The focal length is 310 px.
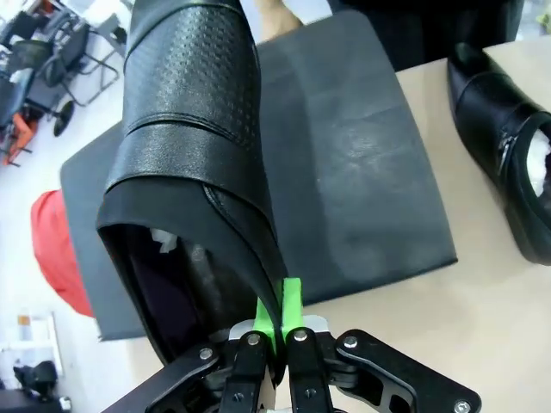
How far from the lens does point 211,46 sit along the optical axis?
135mm

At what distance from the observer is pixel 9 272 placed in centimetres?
220.6

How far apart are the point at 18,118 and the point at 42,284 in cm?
161.7

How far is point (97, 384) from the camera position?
5.194 feet

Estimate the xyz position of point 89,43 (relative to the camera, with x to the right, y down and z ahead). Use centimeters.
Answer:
(-177.5, -159.8, 226.7)

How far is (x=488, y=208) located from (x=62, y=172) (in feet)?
1.755

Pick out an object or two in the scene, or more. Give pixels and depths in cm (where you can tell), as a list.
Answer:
- glossy black shoe [190, 146]
- matte-black stand [362, 172]: 25.4 cm

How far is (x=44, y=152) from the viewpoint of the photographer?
7.286 ft

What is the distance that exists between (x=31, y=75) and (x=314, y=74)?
99.95 inches

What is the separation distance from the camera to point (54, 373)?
1698mm

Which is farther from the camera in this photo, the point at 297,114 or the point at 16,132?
the point at 16,132

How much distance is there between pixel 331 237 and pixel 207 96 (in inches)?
6.86

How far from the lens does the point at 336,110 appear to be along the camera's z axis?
25.7 cm

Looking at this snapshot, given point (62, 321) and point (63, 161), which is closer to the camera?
point (62, 321)

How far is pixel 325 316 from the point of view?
323 millimetres

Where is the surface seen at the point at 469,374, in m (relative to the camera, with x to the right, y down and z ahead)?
(0.204, 0.171, 0.252)

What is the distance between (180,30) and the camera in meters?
0.136

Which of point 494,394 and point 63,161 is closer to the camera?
point 494,394
